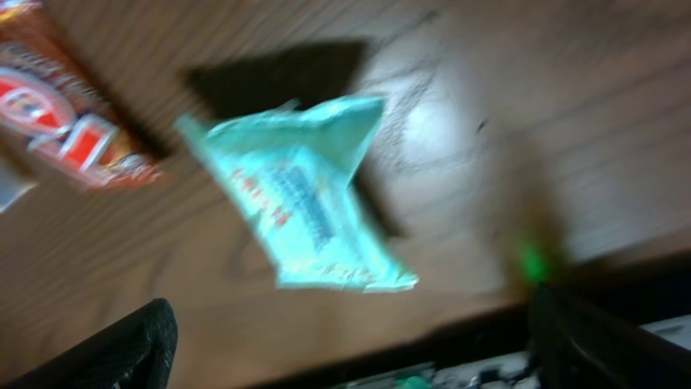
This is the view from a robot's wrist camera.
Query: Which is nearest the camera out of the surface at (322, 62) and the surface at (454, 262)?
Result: the surface at (322, 62)
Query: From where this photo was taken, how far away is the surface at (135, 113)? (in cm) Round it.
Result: roughly 16 centimetres
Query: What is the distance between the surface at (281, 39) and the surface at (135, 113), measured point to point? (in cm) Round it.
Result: roughly 8 centimetres
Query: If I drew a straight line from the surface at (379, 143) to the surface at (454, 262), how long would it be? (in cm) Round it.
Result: roughly 10 centimetres
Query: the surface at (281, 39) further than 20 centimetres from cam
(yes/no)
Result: no
